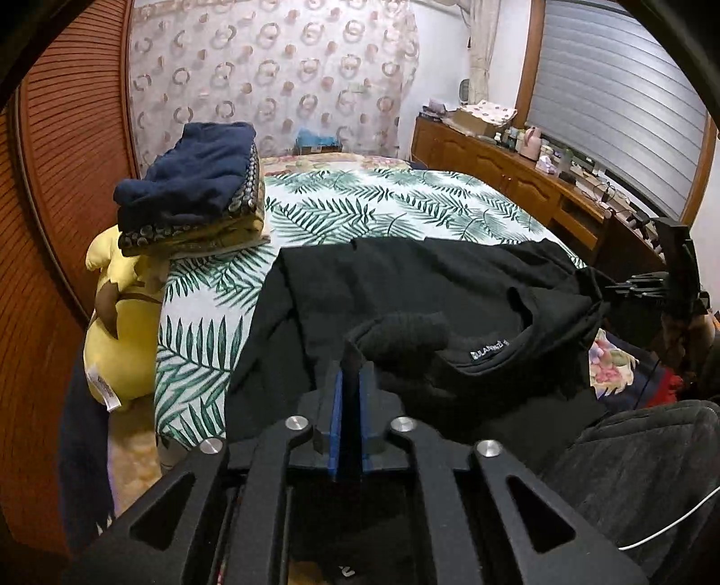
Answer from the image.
The black shirt near column 428, row 288 lies at a distance from the yellow plush toy near column 117, row 324 of about 16.1 inches.
Point column 561, row 157 lies at a distance from the palm-leaf bed sheet near column 383, row 203 of about 66.1 inches.
Point column 427, row 298 lies at a distance from point column 379, row 263 of about 2.3 inches.
Point column 571, row 222 lies at a distance from point column 172, row 134 of about 102.9 inches.
Point column 550, row 130 lies at a distance from point column 389, row 117 of about 50.9 inches.
From the viewpoint of this photo, point column 389, row 117 is 76.0 inches away.
Comparing the palm-leaf bed sheet near column 383, row 203 with the yellow plush toy near column 117, row 324, the nearer to the camera is the yellow plush toy.
The camera sees the black shirt near column 428, row 288 at a depth of 10.2 inches.
